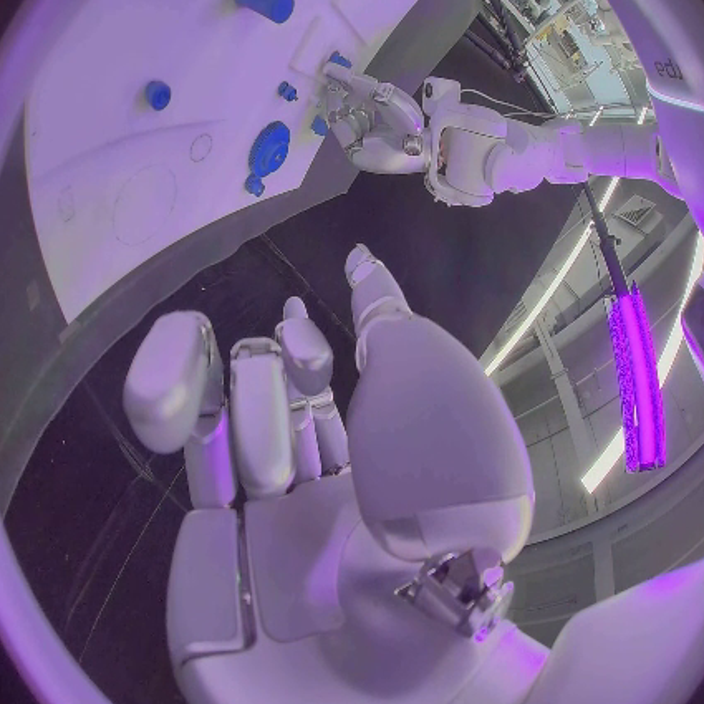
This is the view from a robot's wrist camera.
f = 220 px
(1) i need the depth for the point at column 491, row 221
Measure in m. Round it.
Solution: Approximately 0.95 meters.
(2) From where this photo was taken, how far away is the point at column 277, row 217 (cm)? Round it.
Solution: Maybe 42 centimeters.
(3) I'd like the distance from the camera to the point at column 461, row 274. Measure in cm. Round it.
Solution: 105 centimeters.
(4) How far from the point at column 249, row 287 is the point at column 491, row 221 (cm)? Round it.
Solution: They're about 118 centimeters apart.
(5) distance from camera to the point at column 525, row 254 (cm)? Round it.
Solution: Looks like 102 centimeters.
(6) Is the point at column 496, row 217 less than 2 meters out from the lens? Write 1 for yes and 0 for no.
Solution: 1
